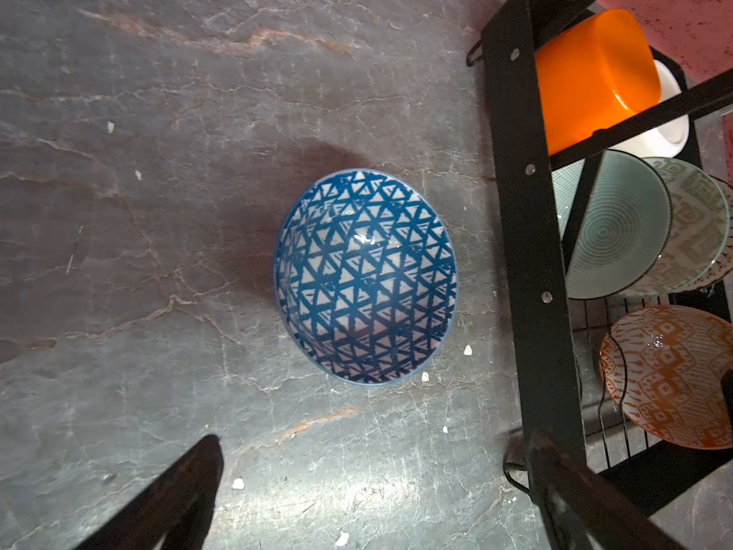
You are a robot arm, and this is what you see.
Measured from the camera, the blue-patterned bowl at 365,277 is 23 centimetres away.
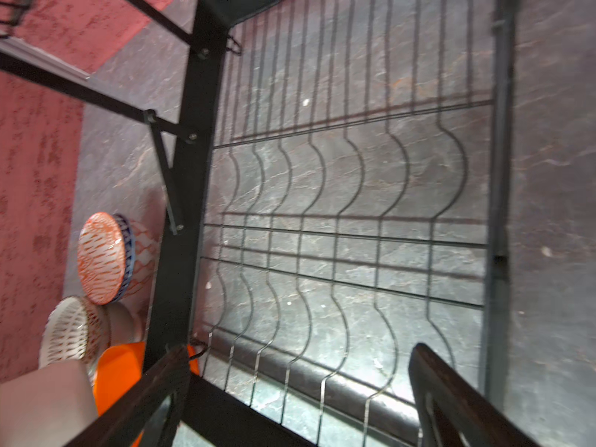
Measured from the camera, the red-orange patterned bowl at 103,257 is 38 centimetres away.
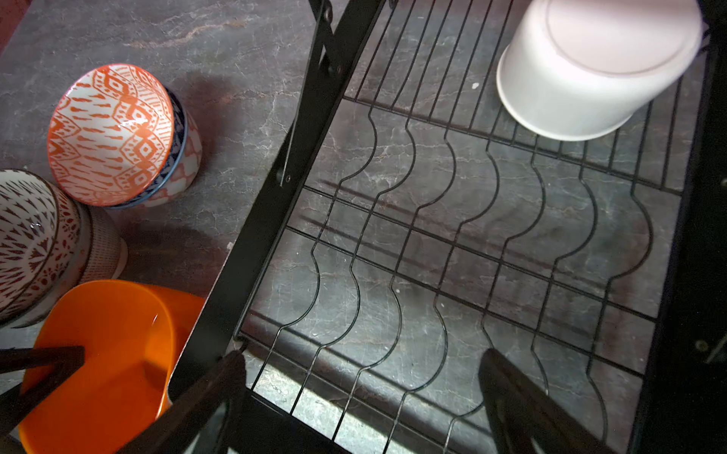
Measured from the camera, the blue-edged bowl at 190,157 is 23 centimetres away.
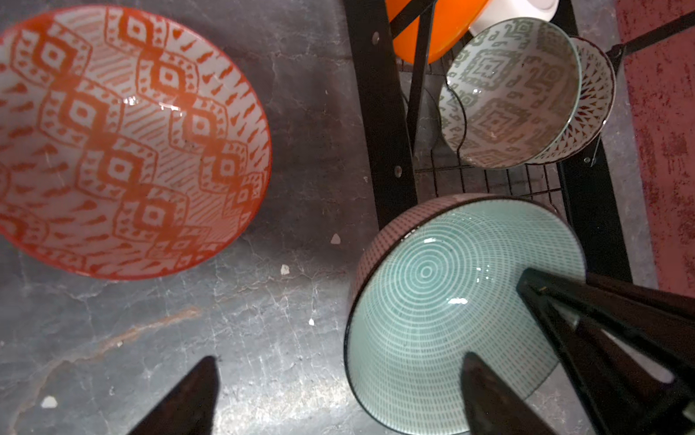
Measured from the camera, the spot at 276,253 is 23 centimetres away.
